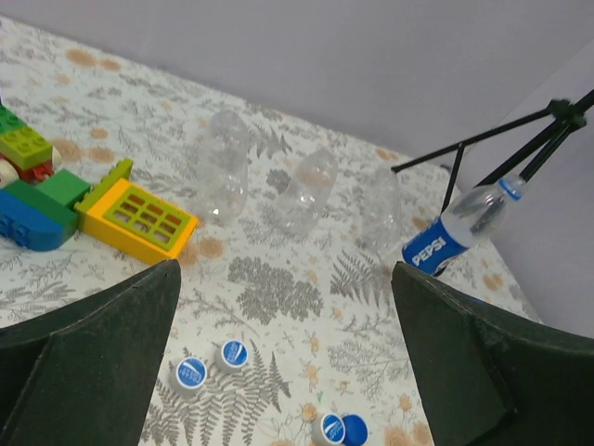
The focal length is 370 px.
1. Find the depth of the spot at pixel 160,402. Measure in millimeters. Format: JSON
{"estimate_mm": 311}
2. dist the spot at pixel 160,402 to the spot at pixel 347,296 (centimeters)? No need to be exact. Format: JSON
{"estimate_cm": 28}
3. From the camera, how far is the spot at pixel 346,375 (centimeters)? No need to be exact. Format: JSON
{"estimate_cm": 42}
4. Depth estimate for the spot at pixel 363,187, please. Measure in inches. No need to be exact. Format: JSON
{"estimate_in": 28}
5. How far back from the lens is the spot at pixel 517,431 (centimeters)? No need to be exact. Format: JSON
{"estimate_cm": 7}
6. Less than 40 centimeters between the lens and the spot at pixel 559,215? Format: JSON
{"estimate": false}
